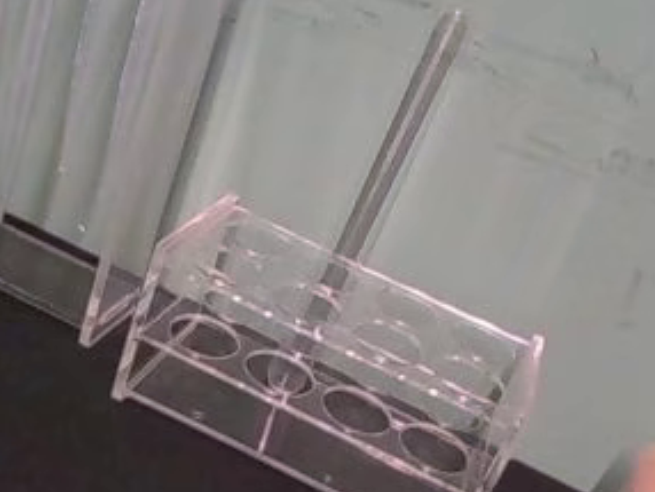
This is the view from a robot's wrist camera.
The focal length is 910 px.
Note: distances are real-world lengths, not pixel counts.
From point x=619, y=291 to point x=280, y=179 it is 16.1 cm.
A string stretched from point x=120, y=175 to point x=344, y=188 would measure 11.4 cm.
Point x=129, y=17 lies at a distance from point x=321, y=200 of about 12.2 cm.
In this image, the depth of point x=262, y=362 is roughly 41.6 cm.
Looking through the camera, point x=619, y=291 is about 39.1 cm away.
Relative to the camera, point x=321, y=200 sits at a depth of 42.1 cm.
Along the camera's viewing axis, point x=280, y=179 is 42.5 cm out.
